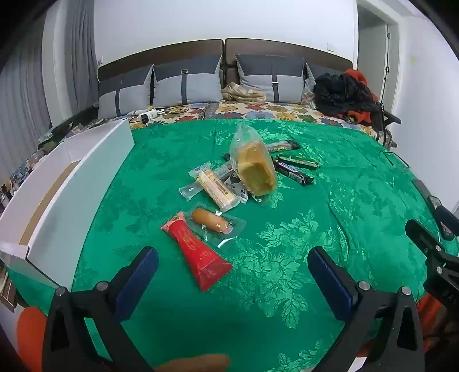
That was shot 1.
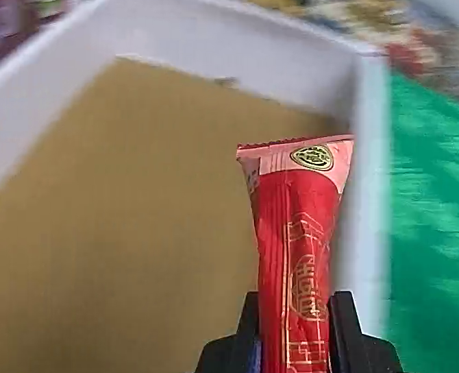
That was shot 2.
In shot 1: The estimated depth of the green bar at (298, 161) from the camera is 379 mm.
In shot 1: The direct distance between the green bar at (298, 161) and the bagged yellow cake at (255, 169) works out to 170 mm.
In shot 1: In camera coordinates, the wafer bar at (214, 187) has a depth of 296 mm.
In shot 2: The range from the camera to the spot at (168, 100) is 463 mm.
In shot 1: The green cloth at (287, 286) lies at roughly 192 mm from the camera.
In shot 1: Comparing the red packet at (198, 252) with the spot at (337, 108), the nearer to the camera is the red packet at (198, 252).
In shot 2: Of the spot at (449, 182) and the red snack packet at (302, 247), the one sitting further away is the spot at (449, 182).
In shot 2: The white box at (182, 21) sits 446 mm from the camera.
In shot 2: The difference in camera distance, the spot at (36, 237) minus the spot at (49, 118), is -81 mm.
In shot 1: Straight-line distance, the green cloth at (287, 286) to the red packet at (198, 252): 118 mm.
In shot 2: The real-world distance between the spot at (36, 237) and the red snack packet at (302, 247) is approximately 275 mm.
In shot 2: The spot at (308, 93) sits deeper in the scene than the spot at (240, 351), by 351 mm.
